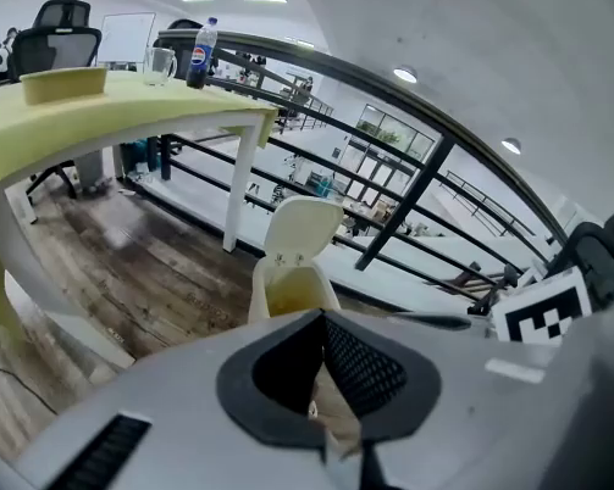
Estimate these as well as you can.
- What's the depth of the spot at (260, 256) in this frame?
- ~102.2 cm
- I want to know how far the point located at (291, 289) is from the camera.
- ~69.4 cm
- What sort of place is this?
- It looks like an upper level of an office or workshop, with a wood-look floor and a dark railing overlooking a lower area.
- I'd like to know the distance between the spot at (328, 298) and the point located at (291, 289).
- ~21.2 cm
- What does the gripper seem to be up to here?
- It seems to be at the open bin, perhaps to drop something into it, though a single photo can't confirm that.
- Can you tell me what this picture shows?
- A wide-angle view over a grey and black gripper shows an open cream-coloured bin on a wooden floor, beside a yellow-topped table holding a Pepsi bottle, a clear glass mug and a tan container, with a dark railing behind.
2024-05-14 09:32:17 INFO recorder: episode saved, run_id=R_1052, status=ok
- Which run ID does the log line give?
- The run ID is R_1052.
